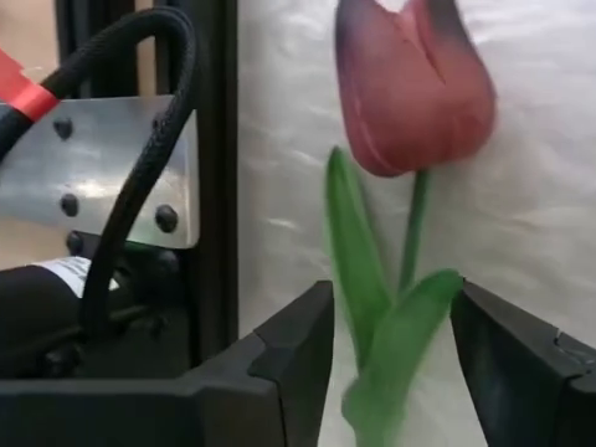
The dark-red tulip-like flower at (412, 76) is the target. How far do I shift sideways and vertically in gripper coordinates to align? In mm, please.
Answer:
3 millimeters right and 57 millimeters up.
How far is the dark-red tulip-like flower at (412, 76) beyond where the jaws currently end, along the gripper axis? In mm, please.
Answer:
Approximately 8 millimeters.
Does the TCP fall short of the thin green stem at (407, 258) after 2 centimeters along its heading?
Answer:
Yes.
